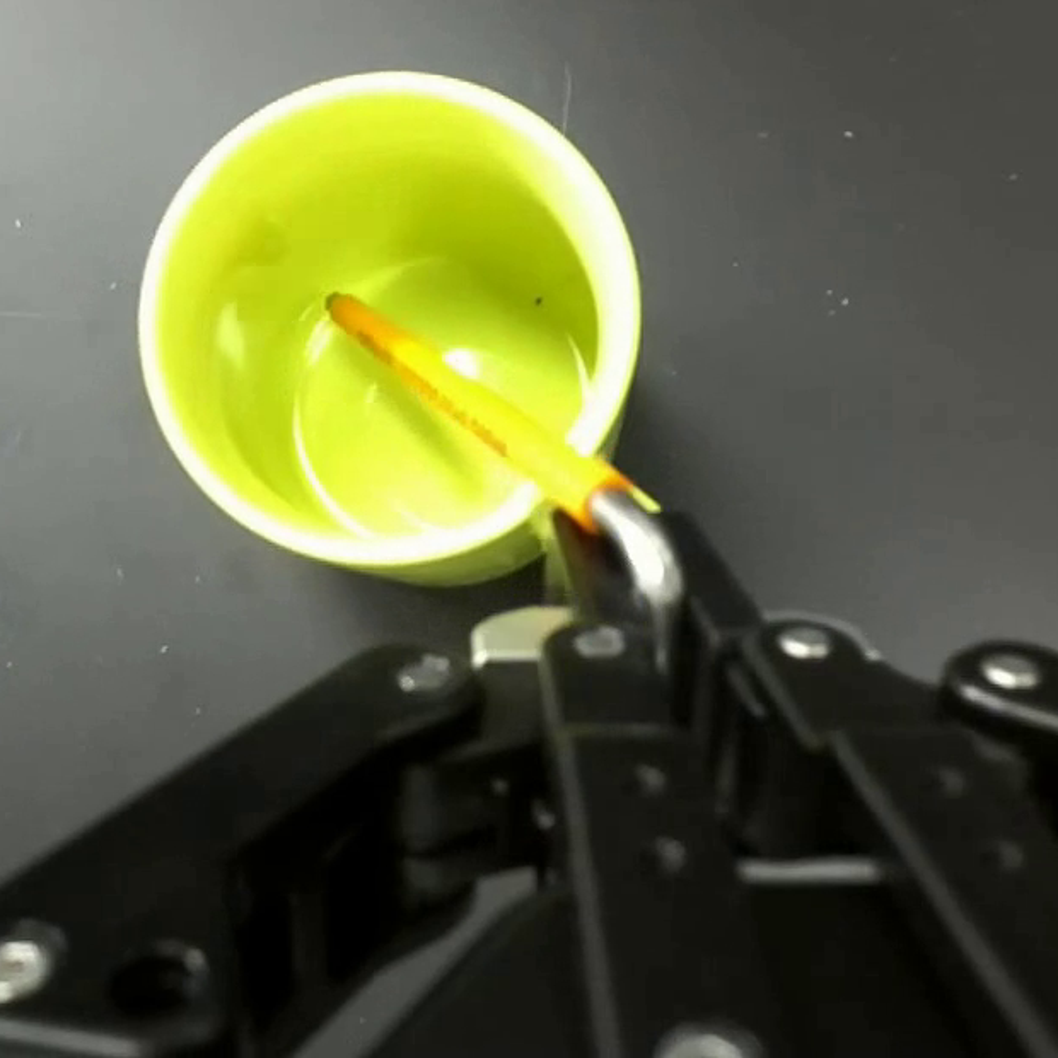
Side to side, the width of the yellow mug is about 8.5 cm.
